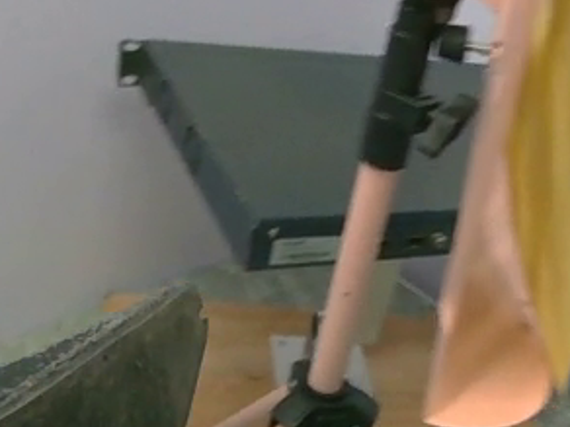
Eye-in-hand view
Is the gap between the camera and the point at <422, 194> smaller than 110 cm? yes
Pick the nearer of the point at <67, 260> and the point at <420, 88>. the point at <420, 88>
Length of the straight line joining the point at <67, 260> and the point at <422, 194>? 42.7 cm
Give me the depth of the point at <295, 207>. 57.2 cm
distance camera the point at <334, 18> 101.1 cm
